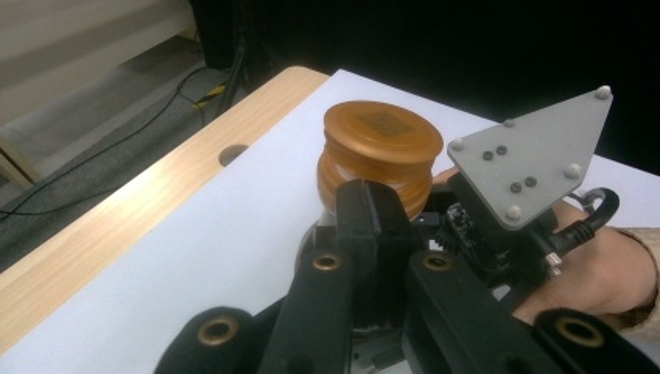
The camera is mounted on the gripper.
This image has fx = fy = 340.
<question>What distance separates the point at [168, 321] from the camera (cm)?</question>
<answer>Approximately 30.6 centimeters</answer>
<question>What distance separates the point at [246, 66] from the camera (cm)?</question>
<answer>Approximately 146.8 centimeters</answer>
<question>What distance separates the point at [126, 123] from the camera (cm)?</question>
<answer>Approximately 151.8 centimeters</answer>
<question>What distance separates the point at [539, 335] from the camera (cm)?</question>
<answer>Approximately 5.6 centimeters</answer>
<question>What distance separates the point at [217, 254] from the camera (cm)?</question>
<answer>Approximately 35.1 centimeters</answer>
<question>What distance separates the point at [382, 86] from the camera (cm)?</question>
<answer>Approximately 56.5 centimeters</answer>
